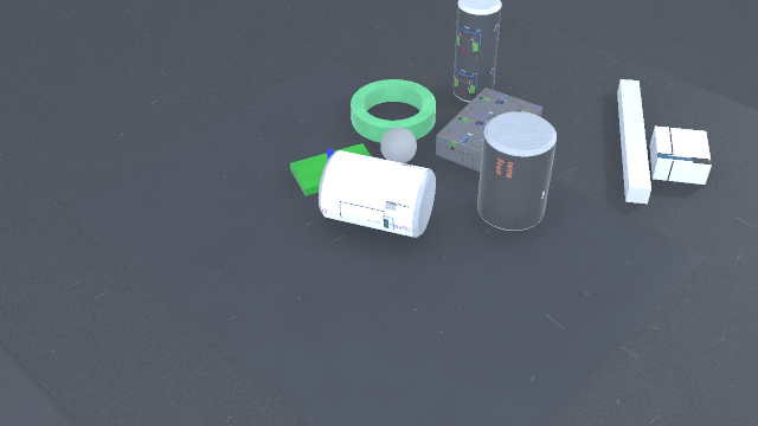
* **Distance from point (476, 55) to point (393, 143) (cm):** 17.2
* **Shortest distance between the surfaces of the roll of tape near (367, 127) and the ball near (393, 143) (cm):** 1.1
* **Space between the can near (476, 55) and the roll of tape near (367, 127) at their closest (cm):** 4.1
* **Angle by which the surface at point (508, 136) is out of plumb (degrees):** 90
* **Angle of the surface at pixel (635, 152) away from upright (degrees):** 90
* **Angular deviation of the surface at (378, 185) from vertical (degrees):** 56
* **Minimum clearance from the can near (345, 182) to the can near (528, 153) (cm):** 4.7
